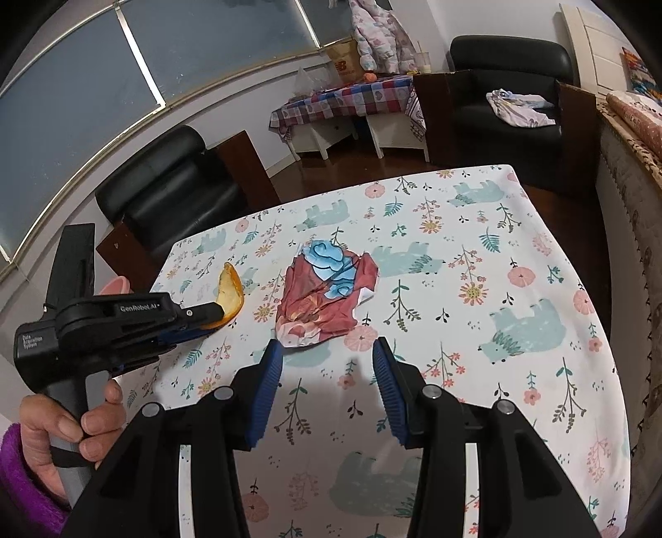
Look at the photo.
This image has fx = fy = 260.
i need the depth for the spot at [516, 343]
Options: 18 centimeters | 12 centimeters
12 centimeters

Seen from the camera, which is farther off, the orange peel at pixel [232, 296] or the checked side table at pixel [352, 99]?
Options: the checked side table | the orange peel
the checked side table

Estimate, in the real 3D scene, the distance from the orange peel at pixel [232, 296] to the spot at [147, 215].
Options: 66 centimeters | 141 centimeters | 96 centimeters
141 centimeters

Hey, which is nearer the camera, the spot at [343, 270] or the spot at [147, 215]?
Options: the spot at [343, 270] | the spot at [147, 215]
the spot at [343, 270]

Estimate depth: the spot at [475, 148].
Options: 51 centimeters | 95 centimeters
95 centimeters

